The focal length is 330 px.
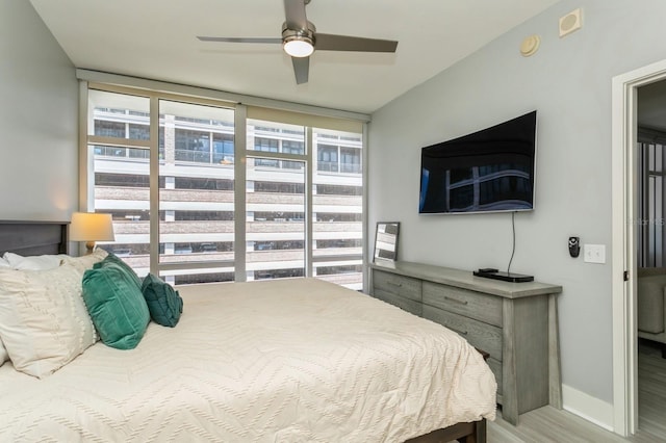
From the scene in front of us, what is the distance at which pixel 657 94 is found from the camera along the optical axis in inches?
118

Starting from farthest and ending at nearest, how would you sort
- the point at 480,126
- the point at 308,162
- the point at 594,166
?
1. the point at 308,162
2. the point at 480,126
3. the point at 594,166

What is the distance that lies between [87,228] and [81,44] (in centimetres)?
158

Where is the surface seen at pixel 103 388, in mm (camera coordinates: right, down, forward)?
(-745, 542, 1062)

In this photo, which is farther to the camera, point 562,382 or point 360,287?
point 360,287

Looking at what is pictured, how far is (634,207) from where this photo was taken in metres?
1.91

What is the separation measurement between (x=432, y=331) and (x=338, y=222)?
118 inches

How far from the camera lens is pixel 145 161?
356 cm

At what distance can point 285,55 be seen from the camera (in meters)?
2.97

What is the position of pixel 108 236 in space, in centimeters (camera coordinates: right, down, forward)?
(-196, 13, 287)

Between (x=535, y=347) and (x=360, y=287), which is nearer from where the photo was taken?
(x=535, y=347)

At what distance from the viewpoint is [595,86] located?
2.04m

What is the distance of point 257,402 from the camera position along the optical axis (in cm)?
112

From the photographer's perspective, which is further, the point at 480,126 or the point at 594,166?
the point at 480,126

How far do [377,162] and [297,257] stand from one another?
1662mm

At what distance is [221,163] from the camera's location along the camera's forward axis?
152 inches

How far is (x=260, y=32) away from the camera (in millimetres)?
2625

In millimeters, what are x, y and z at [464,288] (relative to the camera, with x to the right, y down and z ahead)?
(957, 488, 2381)

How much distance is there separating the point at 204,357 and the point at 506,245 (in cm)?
233

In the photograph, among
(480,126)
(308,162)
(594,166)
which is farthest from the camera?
(308,162)

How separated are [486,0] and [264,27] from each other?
1.61 metres

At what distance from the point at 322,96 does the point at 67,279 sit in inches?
127

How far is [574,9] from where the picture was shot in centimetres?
215
